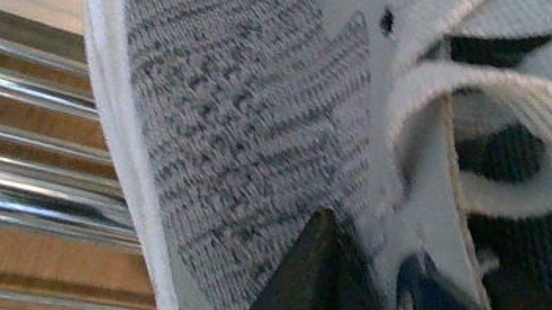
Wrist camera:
how far should the hand go to the side and up or down to be in front of the shoe
Reply in plain English. -> Move 0.4 cm right and 4.1 cm up to align with the shoe.
i need the depth for the shoe
Reply in plain English. -> Roughly 7.4 cm.
